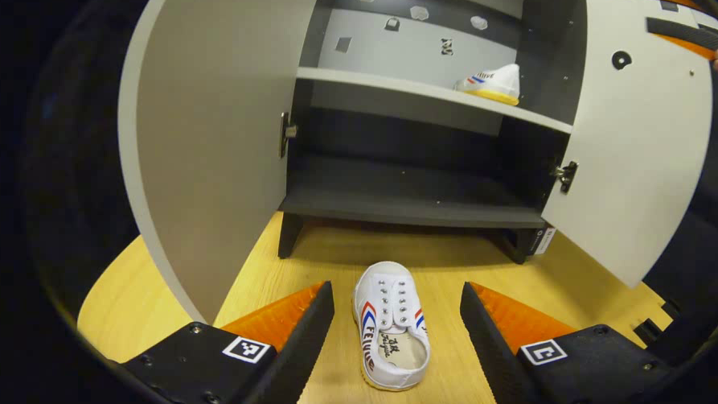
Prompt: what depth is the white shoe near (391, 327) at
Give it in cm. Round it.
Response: 26 cm

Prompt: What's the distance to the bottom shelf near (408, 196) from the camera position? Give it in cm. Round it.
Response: 41 cm

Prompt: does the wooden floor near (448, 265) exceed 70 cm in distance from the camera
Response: no

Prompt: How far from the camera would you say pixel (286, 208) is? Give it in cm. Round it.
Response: 34 cm

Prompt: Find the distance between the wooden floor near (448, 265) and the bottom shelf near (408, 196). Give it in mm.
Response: 163 mm

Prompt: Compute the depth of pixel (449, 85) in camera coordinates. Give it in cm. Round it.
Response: 54 cm

